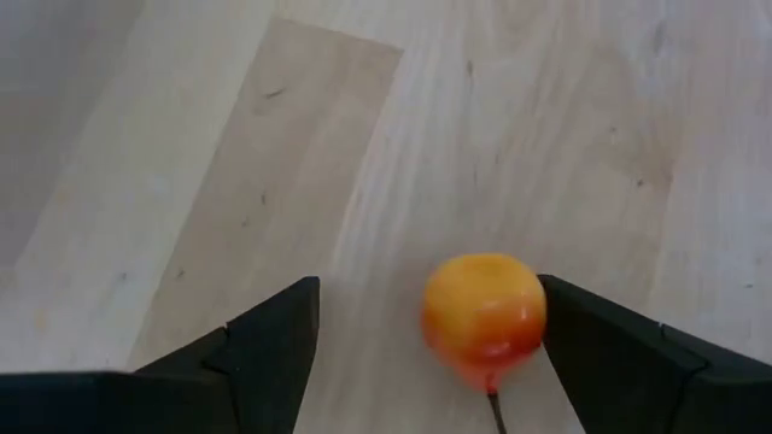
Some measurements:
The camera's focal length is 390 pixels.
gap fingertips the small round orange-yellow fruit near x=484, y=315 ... 0.024 m
